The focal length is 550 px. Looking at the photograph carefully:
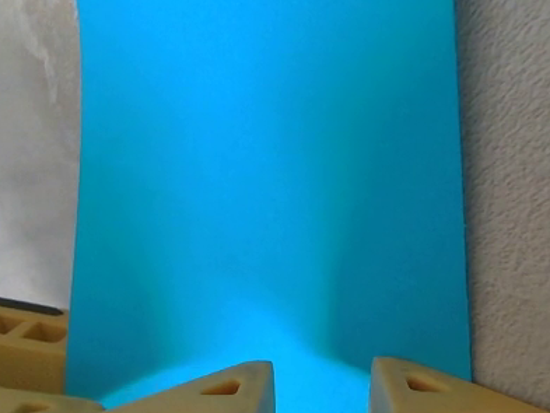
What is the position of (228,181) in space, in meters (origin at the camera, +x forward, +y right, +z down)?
(0.104, -0.008, -0.005)

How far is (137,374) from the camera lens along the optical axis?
138 millimetres

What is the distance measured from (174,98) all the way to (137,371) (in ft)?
0.225

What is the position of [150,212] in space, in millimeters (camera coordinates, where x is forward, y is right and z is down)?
(128, -28, 1)

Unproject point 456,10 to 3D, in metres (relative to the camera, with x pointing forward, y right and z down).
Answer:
(0.062, 0.021, -0.023)

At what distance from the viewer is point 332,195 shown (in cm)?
8.5

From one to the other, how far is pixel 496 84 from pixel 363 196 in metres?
0.026

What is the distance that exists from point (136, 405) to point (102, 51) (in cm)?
7.7

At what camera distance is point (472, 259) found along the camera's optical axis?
72 millimetres

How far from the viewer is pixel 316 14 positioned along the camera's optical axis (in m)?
0.077

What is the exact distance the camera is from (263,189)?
0.097 m

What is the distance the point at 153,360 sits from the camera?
0.138 metres

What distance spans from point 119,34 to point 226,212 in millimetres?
44

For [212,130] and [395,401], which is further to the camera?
[212,130]

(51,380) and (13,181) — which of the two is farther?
(13,181)

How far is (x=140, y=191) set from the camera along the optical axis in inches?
5.02

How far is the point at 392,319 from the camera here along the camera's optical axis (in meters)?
0.085

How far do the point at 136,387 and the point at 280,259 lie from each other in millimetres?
62

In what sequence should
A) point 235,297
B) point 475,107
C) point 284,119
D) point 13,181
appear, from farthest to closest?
point 13,181 → point 235,297 → point 284,119 → point 475,107

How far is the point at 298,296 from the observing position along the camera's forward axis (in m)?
0.099

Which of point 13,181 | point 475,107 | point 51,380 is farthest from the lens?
point 13,181

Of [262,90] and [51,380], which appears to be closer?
[262,90]

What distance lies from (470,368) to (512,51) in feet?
0.148
